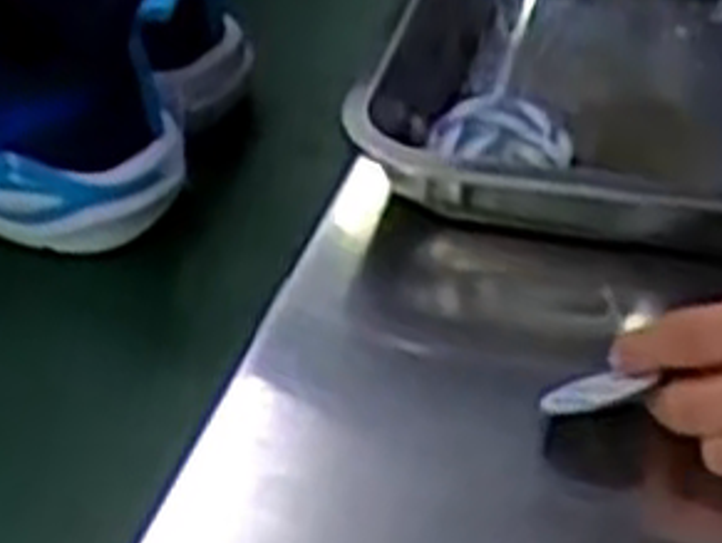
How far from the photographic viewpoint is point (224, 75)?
79.1 cm

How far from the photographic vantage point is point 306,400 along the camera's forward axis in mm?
610

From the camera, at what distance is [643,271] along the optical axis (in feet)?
2.167

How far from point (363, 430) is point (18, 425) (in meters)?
0.147

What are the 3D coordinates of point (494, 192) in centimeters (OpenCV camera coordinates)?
(5.2, -3.1, 64.7)

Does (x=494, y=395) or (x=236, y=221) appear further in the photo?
(x=236, y=221)

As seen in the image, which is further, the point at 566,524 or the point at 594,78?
the point at 594,78

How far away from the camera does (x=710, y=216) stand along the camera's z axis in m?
0.618

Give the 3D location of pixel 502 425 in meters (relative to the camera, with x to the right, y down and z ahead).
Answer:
(0.053, 0.057, 0.619)

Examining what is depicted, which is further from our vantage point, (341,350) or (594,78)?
(594,78)

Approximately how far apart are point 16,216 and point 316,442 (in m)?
0.208

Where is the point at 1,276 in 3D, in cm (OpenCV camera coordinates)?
(-16.0, 0.2, 73.8)

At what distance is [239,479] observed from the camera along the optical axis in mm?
569

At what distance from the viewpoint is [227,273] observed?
719mm

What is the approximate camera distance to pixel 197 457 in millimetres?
586

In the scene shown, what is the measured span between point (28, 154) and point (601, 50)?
27.4cm

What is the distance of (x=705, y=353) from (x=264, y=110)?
346mm

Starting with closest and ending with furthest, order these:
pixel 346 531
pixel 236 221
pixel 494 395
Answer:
1. pixel 346 531
2. pixel 494 395
3. pixel 236 221

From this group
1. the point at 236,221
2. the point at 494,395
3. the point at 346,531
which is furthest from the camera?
the point at 236,221

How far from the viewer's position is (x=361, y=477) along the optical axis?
0.585 metres

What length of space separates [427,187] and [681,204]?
102 mm

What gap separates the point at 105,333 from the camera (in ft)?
2.330

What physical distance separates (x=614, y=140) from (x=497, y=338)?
0.359 ft
